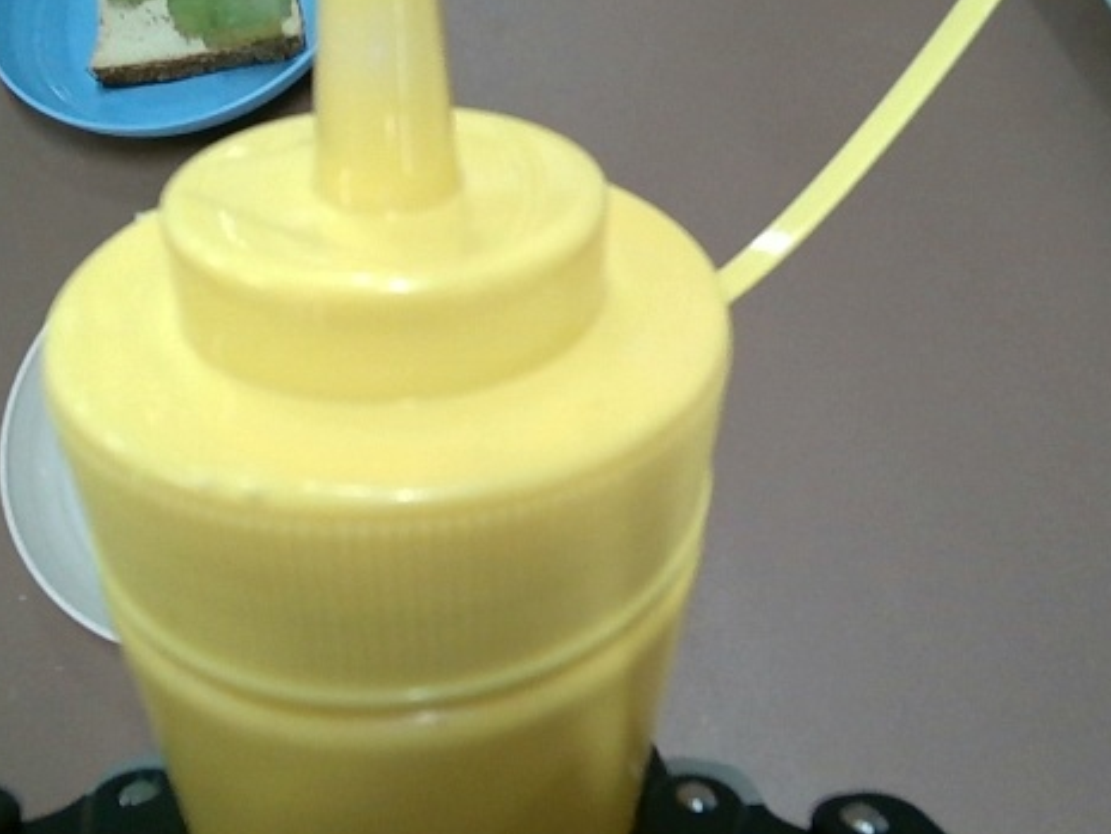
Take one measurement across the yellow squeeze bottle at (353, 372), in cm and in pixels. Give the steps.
Real size ~ 5.4 cm
Opposite edges: (46, 372), (725, 372)
Size in the image = 725 - 46 = 679 px
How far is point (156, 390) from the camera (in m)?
0.068
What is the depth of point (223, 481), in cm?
6.3
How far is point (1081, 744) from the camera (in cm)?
33.4
